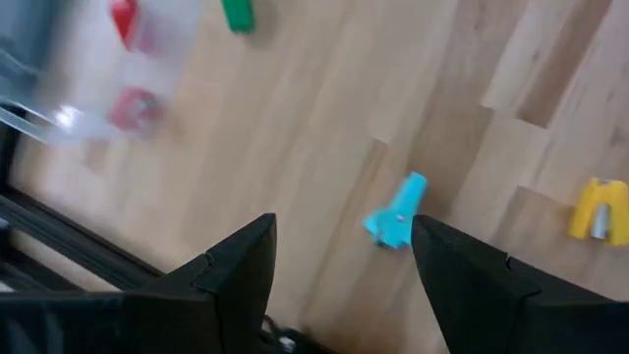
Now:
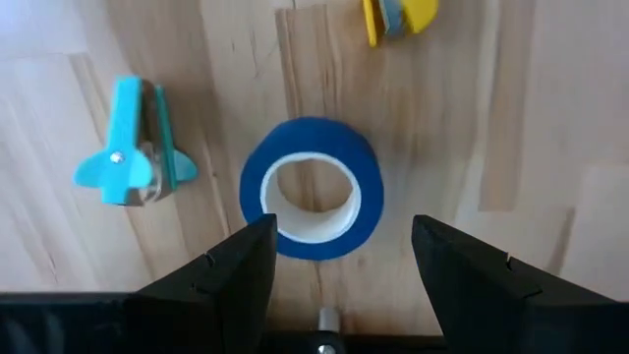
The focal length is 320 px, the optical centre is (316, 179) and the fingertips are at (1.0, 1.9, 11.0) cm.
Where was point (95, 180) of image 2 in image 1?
[382, 226]
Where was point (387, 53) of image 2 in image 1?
[576, 243]
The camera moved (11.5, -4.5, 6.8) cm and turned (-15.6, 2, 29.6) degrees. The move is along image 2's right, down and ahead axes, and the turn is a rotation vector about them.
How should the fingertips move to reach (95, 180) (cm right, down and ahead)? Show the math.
Match in image 1: (382, 226)
Lens distortion: small
Corrected for the turn = (382, 226) rotated by (15.6, -2, -29.6) degrees = (364, 106)
Disparity in x = 364 − 95 = 269 px
Pixels from centre = 364 − 316 = 48 px
Depth = (focal length × move right − pixels from centre × move ahead) / disparity = (320 × 11.5 − 48 × 6.8) / 269 = (3680 − 326.4) / 269 = 3353.6 / 269 = 12.5 cm
Right of the camera ≈ -8.8 cm
Down from the camera ≈ 0.0 cm
Offset = (right, down, depth) − fingertips = (-8.8, 0.0, 12.5) − (1.0, 1.9, 11.0) = (-9.8, -1.9, 1.5) cm
Would closing now pinch that exact spot? no
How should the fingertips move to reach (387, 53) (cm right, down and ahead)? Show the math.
Match in image 1: (576, 243)
Lens distortion: small
Corrected for the turn = (576, 243) rotated by (15.6, -2, -29.6) degrees = (543, 23)
Disparity in x = 543 − 387 = 156 px
Pixels from centre = 543 − 316 = 227 px
Depth = (focal length × move right − pixels from centre × move ahead) / disparity = (320 × 11.5 − 227 × 6.8) / 156 = (3680 − 1543.6) / 156 = 2136.4 / 156 = 13.7 cm
Right of the camera = (x − centre x) × depth / focal length = (387 − 316) × 13.7 / 320 = 3.0 cm
Down from the camera = (y − centre y) × depth / focal length = (53 − 179) × 13.7 / 320 = -5.4 cm
Offset = (right, down, depth) − fingertips = (3.0, -5.4, 13.7) − (1.0, 1.9, 11.0) = (2.0, -7.3, 2.7) cm
Would closing now pinch that exact spot? no
